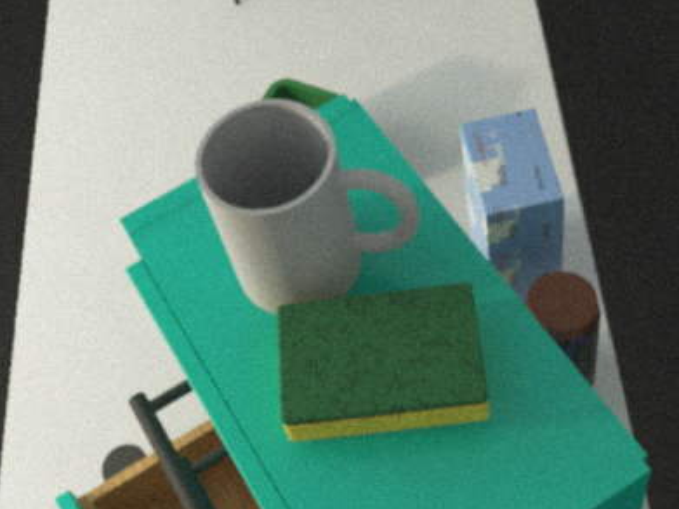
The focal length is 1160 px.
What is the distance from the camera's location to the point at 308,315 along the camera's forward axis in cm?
59.1

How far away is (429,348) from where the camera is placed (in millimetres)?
572

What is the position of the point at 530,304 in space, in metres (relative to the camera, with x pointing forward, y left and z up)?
(0.913, -0.149, -0.039)

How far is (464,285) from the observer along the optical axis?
1.926 ft

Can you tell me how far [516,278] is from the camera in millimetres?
1014

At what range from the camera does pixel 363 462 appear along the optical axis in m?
0.575

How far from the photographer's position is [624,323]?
1712 millimetres

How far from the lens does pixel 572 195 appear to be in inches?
44.11

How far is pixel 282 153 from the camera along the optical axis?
0.606m

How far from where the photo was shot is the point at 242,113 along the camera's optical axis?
0.573 m

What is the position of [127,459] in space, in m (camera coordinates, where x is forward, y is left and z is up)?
(0.948, 0.171, -0.165)

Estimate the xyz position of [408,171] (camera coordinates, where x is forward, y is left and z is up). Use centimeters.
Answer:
(66.0, -3.9, 4.7)
